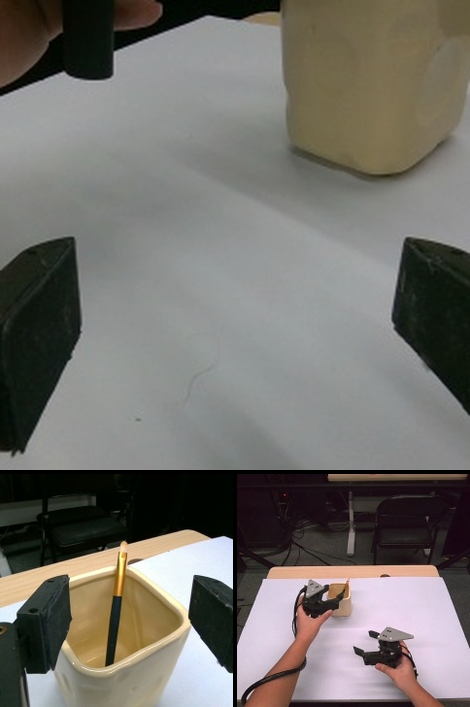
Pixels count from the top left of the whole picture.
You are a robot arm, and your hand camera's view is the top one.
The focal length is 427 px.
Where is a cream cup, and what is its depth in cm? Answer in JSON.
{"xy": [376, 79], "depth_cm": 19.5}
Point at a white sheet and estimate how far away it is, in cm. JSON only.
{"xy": [196, 226], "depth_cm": 23.3}
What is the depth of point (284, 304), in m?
0.182
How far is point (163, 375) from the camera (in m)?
0.166
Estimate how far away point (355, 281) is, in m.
0.185
